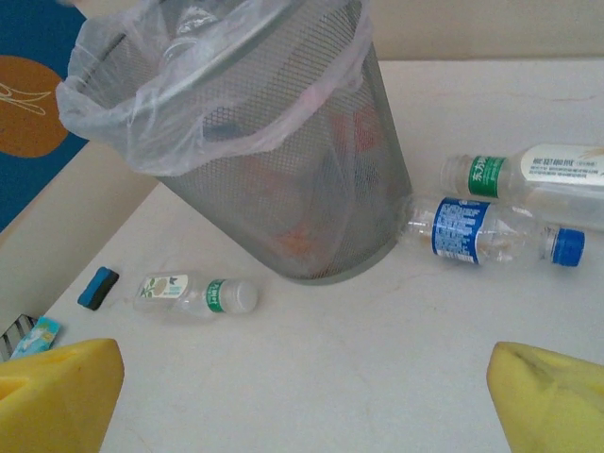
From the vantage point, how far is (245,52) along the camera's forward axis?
21.4cm

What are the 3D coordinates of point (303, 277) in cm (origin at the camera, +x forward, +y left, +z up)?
(41.8, -0.4, -5.8)

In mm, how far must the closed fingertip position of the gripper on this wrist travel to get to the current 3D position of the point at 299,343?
317

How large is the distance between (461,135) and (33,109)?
0.680m

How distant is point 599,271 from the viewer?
0.307 metres

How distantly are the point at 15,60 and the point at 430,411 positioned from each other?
2.495 feet

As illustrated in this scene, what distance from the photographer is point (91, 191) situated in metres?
0.724

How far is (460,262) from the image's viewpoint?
367 millimetres

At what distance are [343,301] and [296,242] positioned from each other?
9.9 centimetres

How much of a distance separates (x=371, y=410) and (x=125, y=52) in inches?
15.42

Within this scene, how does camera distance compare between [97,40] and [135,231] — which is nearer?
[97,40]

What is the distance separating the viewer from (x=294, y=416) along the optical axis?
0.355 metres

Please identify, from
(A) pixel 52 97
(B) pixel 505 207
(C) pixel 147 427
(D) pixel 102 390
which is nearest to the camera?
(D) pixel 102 390

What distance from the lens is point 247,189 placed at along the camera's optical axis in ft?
0.935

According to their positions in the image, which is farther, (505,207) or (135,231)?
(135,231)

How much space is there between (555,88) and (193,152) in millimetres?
433

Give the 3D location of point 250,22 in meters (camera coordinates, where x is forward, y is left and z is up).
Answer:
(0.210, 0.028, 0.117)

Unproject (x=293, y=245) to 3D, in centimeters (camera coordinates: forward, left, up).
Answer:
(35.3, 0.6, -1.8)

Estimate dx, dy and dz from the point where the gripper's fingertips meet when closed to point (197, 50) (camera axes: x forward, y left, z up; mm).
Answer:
(128, 63, 140)

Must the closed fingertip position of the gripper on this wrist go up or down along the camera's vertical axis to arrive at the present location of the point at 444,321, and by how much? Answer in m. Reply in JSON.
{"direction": "down", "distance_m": 0.054}

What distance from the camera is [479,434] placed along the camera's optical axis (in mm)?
282

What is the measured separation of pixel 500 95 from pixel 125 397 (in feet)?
2.002

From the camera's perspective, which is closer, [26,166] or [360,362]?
[360,362]

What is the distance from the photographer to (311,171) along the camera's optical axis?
11.43 inches

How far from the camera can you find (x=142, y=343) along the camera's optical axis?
508 millimetres

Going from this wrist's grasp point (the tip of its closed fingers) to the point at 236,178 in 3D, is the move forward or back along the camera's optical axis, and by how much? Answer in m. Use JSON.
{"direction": "forward", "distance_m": 0.181}

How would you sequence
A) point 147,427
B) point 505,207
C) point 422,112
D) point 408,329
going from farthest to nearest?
point 422,112 → point 147,427 → point 408,329 → point 505,207
